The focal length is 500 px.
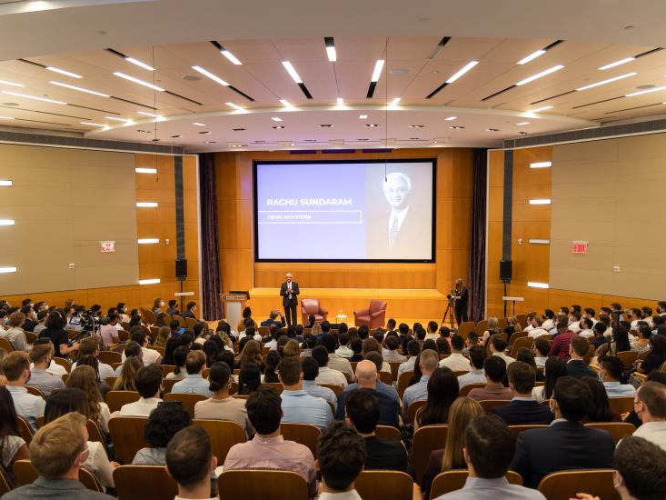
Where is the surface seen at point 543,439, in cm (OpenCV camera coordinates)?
(121, 109, 288)

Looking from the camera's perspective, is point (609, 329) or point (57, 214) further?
point (57, 214)

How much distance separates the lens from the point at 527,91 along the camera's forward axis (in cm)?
907

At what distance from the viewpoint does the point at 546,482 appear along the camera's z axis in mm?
2582

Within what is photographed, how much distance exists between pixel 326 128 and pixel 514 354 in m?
7.12

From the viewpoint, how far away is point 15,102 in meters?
9.73

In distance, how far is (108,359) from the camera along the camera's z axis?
684 centimetres

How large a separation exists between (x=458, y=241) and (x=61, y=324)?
11.6m

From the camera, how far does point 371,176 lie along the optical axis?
15.9 m

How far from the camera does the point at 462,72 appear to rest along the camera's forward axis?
786 centimetres

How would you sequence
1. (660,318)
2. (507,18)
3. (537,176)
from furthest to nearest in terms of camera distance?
(537,176), (660,318), (507,18)

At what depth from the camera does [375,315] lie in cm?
1379

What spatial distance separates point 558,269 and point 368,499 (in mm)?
12283

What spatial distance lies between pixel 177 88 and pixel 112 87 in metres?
1.08

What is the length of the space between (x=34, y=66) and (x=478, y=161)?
1181cm

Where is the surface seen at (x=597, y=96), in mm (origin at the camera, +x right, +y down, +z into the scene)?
(5021, -2907, 9522)

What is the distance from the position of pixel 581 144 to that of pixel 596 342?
23.1 ft

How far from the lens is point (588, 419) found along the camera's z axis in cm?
378

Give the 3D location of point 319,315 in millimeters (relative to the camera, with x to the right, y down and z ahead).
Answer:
(-379, 1818, 14147)

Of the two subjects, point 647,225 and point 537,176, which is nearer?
point 647,225

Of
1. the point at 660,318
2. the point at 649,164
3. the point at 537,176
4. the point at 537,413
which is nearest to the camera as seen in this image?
the point at 537,413

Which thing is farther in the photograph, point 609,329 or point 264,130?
point 264,130

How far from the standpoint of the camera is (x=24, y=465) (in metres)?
2.80
